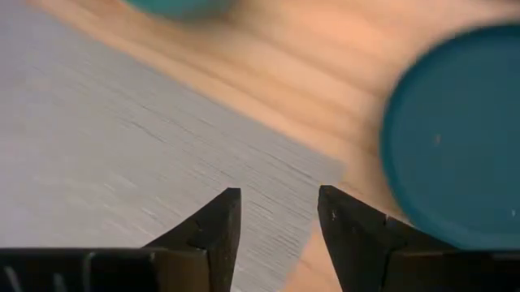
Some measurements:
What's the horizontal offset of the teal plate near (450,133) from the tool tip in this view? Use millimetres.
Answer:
right 155
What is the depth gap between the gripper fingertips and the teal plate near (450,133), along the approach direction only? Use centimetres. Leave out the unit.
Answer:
12.0
